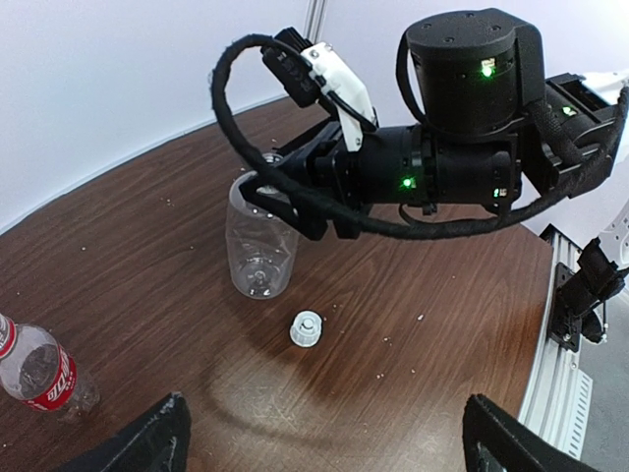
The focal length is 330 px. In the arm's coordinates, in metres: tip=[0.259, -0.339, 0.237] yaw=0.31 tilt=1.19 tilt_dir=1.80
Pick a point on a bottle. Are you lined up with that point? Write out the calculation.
Bottle: at (53, 385)
Spot straight below the gripper: (279, 470)
Gap right in the image ≈ -0.182 m
Gap up in the image ≈ 0.017 m
Image right, in the arm's axes = (cos(yaw), sin(yaw)) = (cos(0.31), sin(0.31)) = (0.952, 0.305)
Image up, in the arm's axes = (-sin(yaw), cos(yaw)) = (-0.305, 0.952)
Move = gap right × image right + gap up × image up = -0.182 × (0.952, 0.305) + 0.017 × (-0.305, 0.952) = (-0.178, -0.039) m
Goal = tip + move = (0.259, -0.339) + (-0.178, -0.039) = (0.081, -0.378) m
Length of the move = √((-0.178)² + (-0.039)²) = 0.182 m
Lined up (within 0.02 m)? 0.182 ≥ 0.02, so no
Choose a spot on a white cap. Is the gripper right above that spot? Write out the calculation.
White cap: at (307, 324)
Spot straight below the gripper: (279, 470)
Gap right in the image ≈ 0.017 m
Gap up in the image ≈ 0.148 m
Image right, in the arm's axes = (cos(yaw), sin(yaw)) = (cos(0.31), sin(0.31)) = (0.952, 0.305)
Image up, in the arm's axes = (-sin(yaw), cos(yaw)) = (-0.305, 0.952)
Move = gap right × image right + gap up × image up = 0.017 × (0.952, 0.305) + 0.148 × (-0.305, 0.952) = (-0.029, 0.146) m
Goal = tip + move = (0.259, -0.339) + (-0.029, 0.146) = (0.230, -0.193) m
Length of the move = √((-0.029)² + 0.146²) = 0.149 m
Lined up (within 0.02 m)? 0.149 ≥ 0.02, so no
